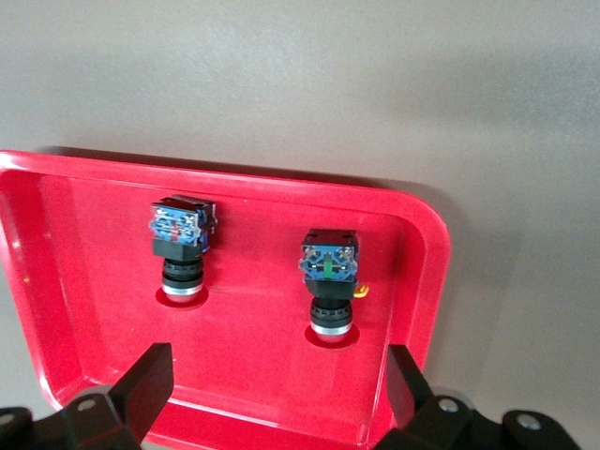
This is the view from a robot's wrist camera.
> From the tips of the fingers, how far is it to the red tray at (257, 388) (cm)? Tell me briefly.
Around 17.9 cm to the red tray at (257, 388).
